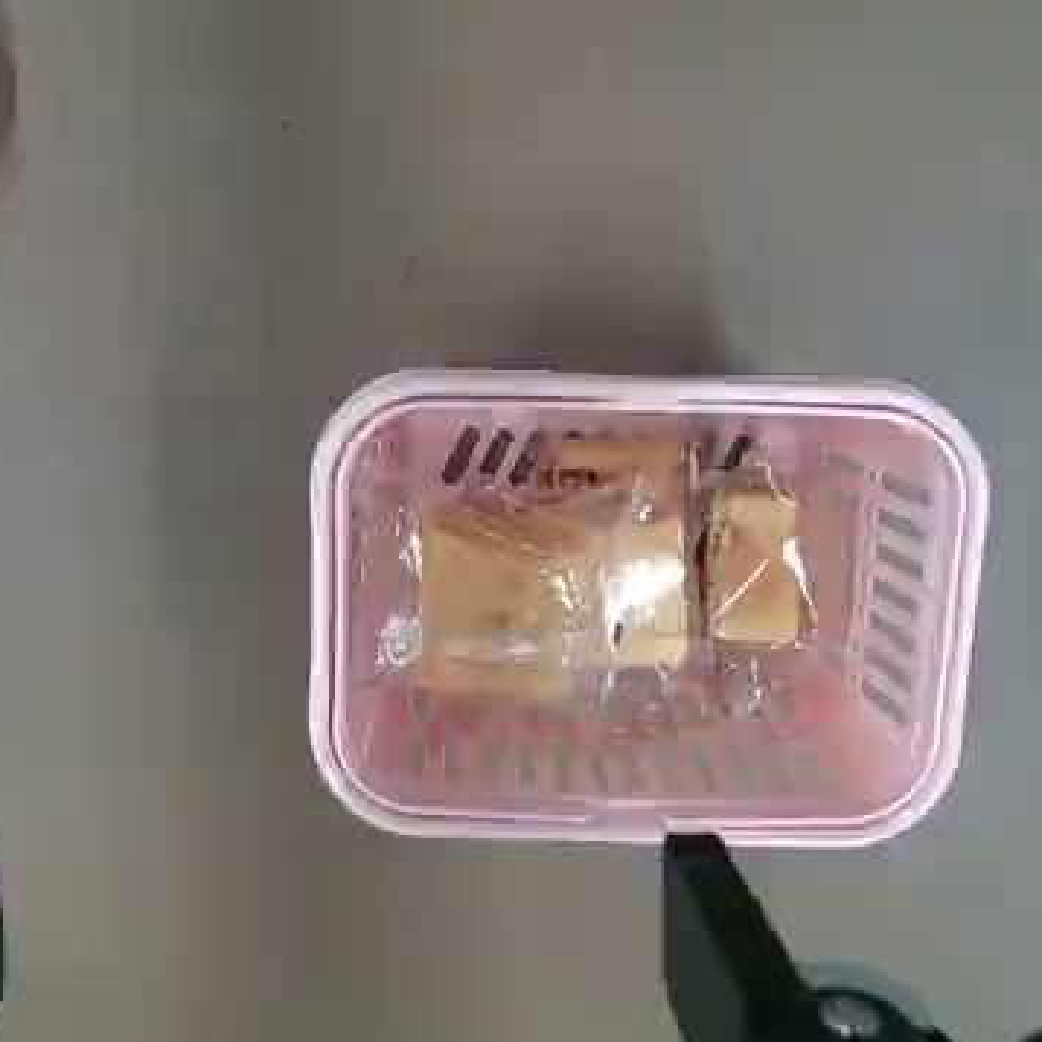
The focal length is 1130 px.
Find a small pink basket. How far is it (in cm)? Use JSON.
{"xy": [854, 755], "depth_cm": 49.6}
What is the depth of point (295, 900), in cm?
65.7
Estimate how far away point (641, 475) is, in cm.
54.2
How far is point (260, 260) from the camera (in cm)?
59.9
